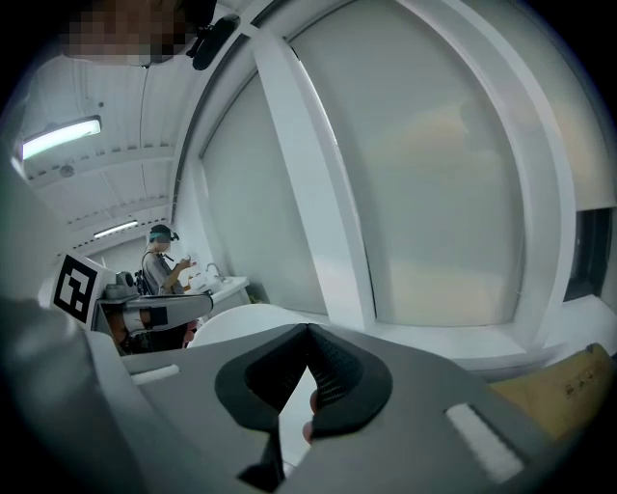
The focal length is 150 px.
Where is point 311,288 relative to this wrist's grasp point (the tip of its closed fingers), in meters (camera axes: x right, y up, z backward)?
(0.029, -0.227, -0.908)

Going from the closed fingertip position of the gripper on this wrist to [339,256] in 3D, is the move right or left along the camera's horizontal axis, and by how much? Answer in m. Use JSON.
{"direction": "right", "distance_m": 0.145}

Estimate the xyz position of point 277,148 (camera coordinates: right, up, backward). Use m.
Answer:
(-0.214, 0.681, -0.861)

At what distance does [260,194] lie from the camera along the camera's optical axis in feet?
3.492

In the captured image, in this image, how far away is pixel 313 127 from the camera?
52.9cm

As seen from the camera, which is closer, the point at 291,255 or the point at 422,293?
the point at 422,293

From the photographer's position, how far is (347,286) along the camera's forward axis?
659mm

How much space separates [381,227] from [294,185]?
0.466m

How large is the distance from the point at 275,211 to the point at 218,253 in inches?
49.27

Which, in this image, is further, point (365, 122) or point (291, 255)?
point (291, 255)

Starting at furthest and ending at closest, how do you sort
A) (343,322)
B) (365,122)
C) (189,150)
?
1. (189,150)
2. (343,322)
3. (365,122)

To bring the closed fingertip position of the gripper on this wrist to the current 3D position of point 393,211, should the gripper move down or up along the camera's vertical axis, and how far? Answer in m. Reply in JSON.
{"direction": "up", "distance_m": 0.224}

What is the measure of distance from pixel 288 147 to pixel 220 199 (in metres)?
1.264

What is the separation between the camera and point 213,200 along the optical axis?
5.266 feet

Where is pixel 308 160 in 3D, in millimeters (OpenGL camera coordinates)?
(-4, 392, -591)

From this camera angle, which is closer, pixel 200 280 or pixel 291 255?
pixel 291 255

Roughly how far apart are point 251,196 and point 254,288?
95.2cm

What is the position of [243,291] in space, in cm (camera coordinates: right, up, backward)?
(-61.3, -40.6, -127.0)

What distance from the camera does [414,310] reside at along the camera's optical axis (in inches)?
25.81

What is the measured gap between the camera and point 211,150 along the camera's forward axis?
1.396m

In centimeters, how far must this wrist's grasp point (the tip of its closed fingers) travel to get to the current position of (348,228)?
56.7

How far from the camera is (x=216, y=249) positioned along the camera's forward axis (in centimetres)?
173.9

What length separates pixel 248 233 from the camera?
1297 mm

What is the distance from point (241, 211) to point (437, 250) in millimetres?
1470

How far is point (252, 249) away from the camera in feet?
4.369

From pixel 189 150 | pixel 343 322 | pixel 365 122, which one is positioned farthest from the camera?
pixel 189 150

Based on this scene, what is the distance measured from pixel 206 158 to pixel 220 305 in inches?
72.14
